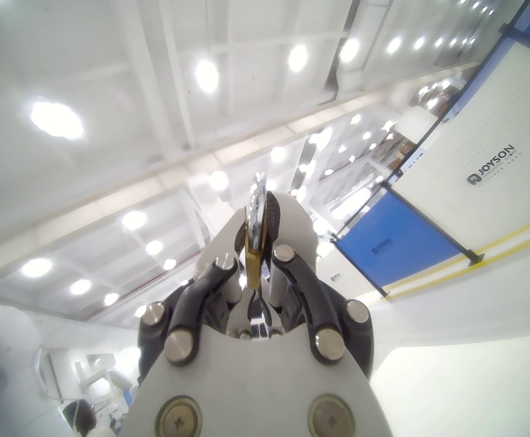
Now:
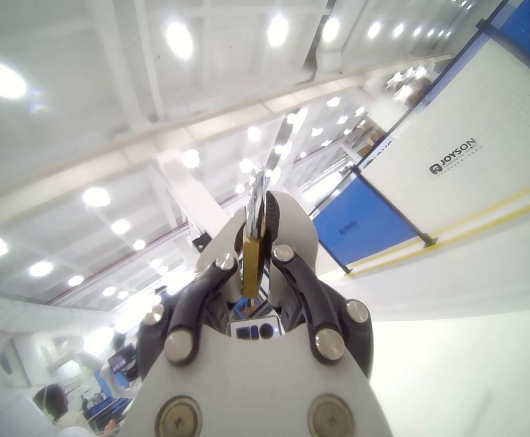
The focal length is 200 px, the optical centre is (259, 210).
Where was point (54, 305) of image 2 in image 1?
[90, 322]
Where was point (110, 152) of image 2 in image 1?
[146, 179]
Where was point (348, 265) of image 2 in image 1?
[384, 286]
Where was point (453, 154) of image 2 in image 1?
[491, 163]
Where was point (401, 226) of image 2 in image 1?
[441, 243]
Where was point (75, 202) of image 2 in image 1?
[115, 224]
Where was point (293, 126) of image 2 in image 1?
[316, 145]
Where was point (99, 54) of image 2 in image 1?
[137, 93]
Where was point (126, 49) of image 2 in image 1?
[161, 87]
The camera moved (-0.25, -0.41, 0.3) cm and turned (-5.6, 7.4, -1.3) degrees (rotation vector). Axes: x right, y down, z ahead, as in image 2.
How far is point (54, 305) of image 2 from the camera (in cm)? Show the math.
In image 1: (90, 322)
Lens distortion: too large to triangulate
Depth by eye ≈ 422.8 cm
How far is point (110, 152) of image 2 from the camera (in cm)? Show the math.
In image 1: (146, 179)
Lens distortion: small
Corrected for the turn = (146, 179) rotated by (5.6, -7.4, 1.3) degrees = (107, 152)
Shift in x = 107 − 110 = -3 px, too small to triangulate
Depth by eye ≈ 247.8 cm
